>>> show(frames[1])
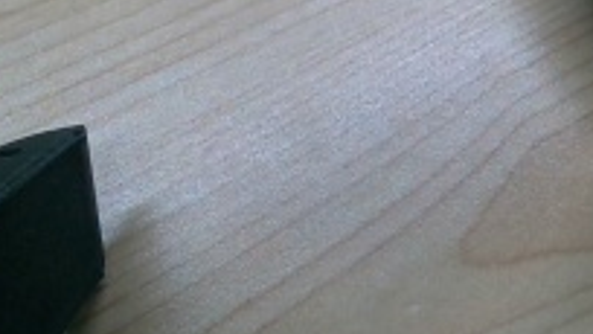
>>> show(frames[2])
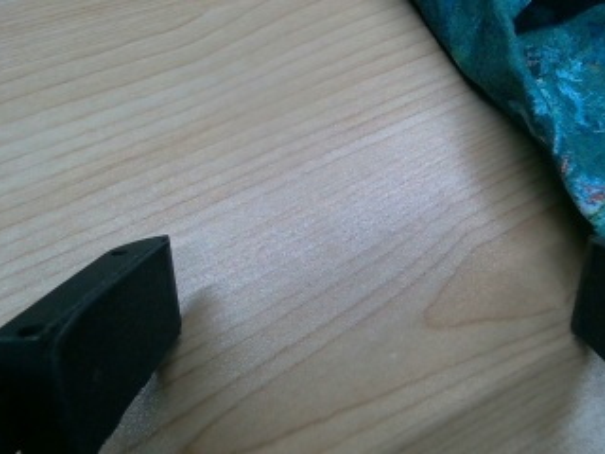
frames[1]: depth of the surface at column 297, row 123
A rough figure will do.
It's roughly 107 millimeters from the lens.
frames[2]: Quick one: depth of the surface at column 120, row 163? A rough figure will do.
Close to 121 millimeters.
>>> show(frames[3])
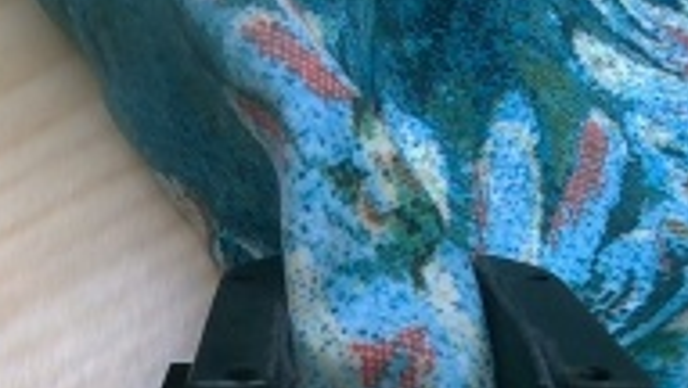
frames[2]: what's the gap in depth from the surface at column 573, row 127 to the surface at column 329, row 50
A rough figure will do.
Depth difference is 23 millimeters.
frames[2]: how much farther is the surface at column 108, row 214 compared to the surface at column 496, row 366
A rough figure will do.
25 millimeters.
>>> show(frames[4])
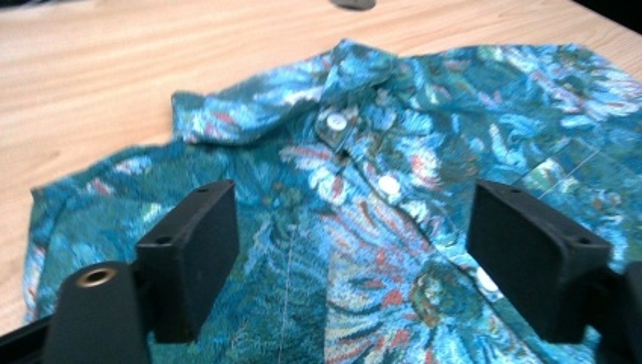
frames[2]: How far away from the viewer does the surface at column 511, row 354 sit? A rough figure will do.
I'd estimate 90 millimeters.
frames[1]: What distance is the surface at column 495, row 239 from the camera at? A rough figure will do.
98 millimeters or so.
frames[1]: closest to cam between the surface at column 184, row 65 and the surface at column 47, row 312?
The surface at column 47, row 312 is in front.
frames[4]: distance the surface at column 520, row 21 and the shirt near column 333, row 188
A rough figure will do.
My estimate is 309 millimeters.
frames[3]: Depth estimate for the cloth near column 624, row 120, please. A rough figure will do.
It's 119 millimeters away.
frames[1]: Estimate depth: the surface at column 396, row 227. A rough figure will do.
About 100 millimeters.
